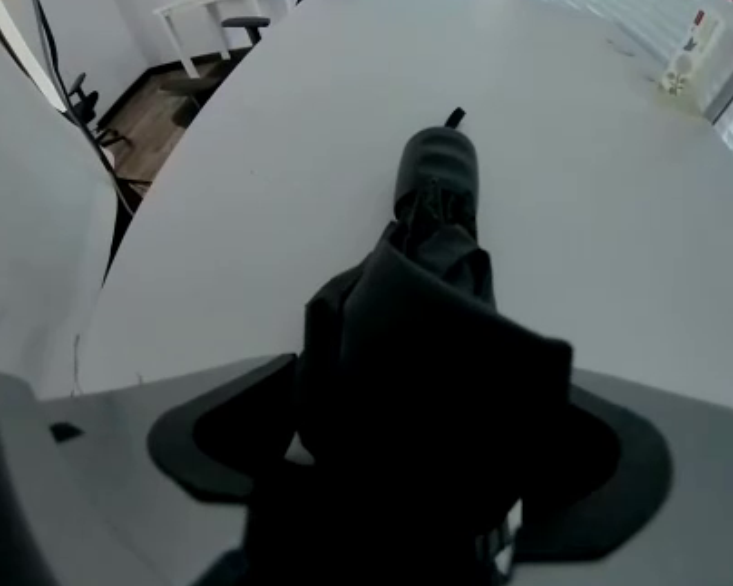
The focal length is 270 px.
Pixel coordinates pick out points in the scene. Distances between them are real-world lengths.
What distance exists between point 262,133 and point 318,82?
2.88 inches

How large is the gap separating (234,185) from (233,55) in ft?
6.86

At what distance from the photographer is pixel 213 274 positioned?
0.493ft

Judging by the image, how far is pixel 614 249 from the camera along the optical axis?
0.12 m

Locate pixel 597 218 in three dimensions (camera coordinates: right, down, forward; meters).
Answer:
(0.141, -0.039, 0.127)

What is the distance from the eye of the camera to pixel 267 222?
0.512ft

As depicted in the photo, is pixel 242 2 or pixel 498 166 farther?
pixel 242 2

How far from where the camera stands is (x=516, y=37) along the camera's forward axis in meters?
0.20

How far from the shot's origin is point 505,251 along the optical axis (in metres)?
0.13

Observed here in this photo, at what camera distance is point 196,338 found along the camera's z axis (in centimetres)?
14.1

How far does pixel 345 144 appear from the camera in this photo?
0.17 meters

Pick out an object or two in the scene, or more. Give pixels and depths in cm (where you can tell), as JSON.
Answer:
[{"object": "chair", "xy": [245, 22], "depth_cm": 70.0}, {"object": "folded umbrella", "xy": [436, 293]}]

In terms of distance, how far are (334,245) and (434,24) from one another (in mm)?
309

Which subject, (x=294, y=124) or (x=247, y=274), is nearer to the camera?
(x=247, y=274)

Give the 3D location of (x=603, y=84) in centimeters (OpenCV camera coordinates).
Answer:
(24.4, -20.7, 16.4)

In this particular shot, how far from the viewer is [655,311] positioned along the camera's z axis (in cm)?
10.6

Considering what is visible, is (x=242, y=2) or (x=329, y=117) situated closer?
(x=329, y=117)

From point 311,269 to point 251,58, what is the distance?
0.28 metres
